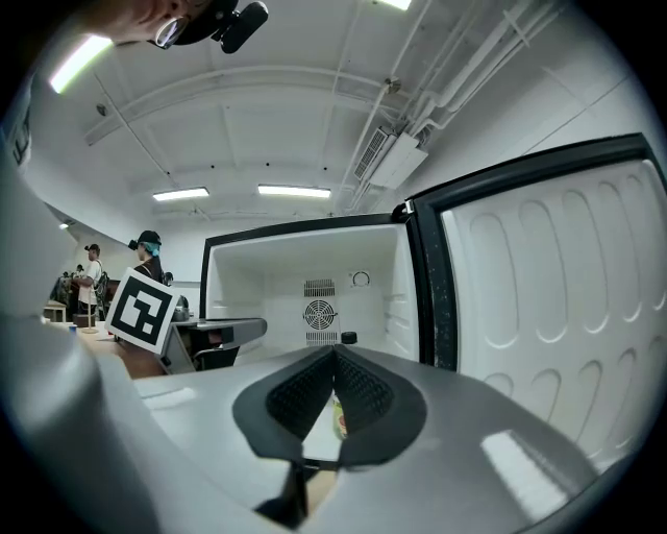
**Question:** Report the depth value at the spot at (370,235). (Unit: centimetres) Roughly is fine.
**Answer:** The spot at (370,235) sits about 26 cm away.

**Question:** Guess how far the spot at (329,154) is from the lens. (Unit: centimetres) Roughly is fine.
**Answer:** The depth is 242 cm.

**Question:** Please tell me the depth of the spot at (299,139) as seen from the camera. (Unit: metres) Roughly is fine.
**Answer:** The camera is 2.07 m from the spot at (299,139).

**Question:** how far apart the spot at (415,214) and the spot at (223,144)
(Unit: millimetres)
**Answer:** approx 3178 mm

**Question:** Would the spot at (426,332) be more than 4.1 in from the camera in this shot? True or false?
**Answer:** true

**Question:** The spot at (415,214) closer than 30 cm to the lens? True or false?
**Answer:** true

